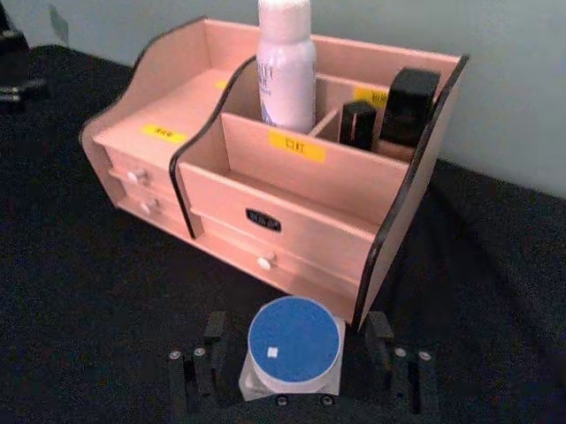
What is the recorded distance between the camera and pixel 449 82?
0.24m

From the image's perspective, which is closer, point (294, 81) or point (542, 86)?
point (294, 81)

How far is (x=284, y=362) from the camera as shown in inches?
7.49

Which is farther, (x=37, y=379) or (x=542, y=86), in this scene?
(x=542, y=86)

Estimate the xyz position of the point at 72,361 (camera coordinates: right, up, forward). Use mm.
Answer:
(-152, -110, 253)

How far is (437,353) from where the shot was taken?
0.24m

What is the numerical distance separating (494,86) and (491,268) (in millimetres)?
180

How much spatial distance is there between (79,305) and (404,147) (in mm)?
286

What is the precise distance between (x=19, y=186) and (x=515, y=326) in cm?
51.3

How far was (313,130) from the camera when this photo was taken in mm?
275

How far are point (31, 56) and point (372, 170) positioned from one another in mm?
805

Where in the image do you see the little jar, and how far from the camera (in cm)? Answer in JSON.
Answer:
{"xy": [294, 340], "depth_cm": 20.0}

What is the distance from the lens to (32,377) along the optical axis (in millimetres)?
246

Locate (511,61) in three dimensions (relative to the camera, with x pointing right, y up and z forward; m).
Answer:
(0.211, 0.138, 0.316)

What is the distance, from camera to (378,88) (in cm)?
26.9

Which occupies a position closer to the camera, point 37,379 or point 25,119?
point 37,379

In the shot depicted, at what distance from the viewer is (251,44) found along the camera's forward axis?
36.4cm

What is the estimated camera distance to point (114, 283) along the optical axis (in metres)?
0.30
